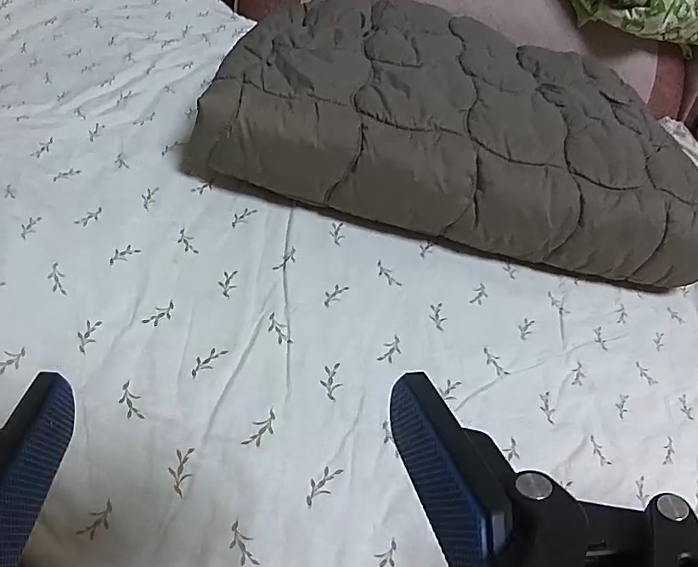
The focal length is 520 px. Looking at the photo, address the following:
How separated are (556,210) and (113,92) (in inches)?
17.64

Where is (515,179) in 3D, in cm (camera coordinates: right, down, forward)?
(13.7, -8.0, 40.1)

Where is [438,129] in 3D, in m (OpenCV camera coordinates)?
(0.075, -0.120, 0.402)

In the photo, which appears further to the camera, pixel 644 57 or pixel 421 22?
pixel 644 57

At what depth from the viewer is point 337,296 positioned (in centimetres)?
37.6

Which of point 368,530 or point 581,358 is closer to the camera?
point 368,530

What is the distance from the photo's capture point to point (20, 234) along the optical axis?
32.4 centimetres

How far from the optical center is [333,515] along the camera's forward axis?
0.27 meters

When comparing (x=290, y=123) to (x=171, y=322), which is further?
(x=290, y=123)

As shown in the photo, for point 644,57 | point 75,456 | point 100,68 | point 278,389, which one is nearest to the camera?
point 75,456

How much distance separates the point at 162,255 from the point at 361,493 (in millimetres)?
216

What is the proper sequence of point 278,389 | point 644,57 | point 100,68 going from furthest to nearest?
point 644,57, point 100,68, point 278,389

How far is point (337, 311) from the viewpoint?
1.199 ft

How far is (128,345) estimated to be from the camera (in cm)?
30.0

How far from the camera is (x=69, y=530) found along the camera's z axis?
22.3 cm

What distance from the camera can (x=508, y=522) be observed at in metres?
0.07

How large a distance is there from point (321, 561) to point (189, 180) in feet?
1.04

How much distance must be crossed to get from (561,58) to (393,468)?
0.52 metres

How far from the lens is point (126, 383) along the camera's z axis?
28.3 centimetres

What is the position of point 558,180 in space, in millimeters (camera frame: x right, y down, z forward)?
(178, -81, 408)

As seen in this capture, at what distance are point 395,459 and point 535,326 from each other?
178 millimetres

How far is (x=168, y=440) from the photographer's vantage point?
0.879ft

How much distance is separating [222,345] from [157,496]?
107 millimetres
